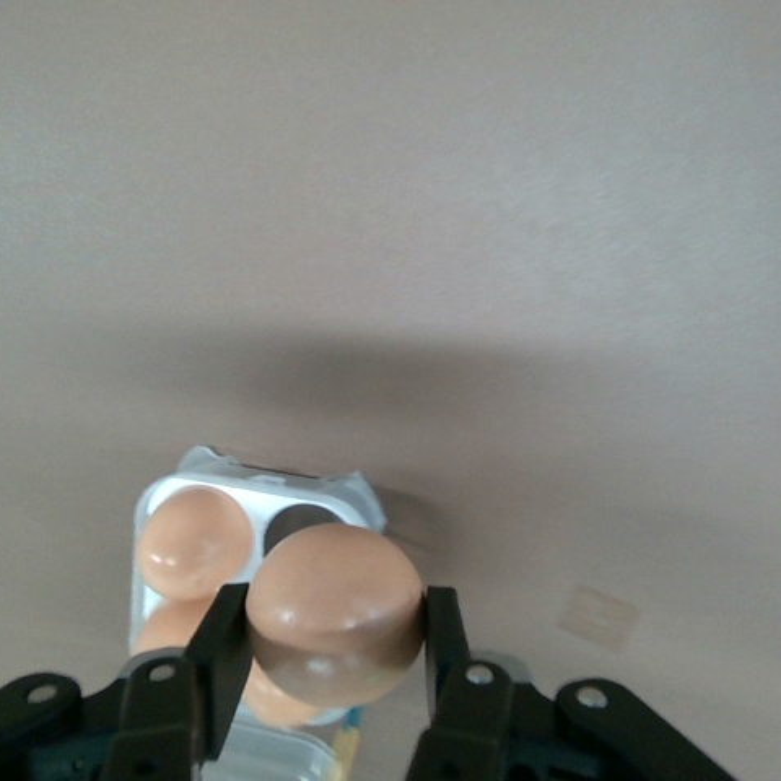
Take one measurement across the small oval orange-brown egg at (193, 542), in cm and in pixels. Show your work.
Actual size ≈ 4.4 cm
Endpoints: (150, 586), (236, 501)
Size in pixels = √((236 - 150)² + (586 - 501)²) = 121 px
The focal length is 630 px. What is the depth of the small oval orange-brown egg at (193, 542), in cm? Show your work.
Depth = focal length · actual size / size in pixels = 630 · 4.4 / 121 = 22.9 cm
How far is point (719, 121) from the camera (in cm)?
23.7
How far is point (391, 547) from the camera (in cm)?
16.3
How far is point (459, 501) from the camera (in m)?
0.275
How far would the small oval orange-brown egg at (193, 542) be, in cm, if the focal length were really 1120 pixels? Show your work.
Depth = focal length · actual size / size in pixels = 1120 · 4.4 / 121 = 40.7 cm
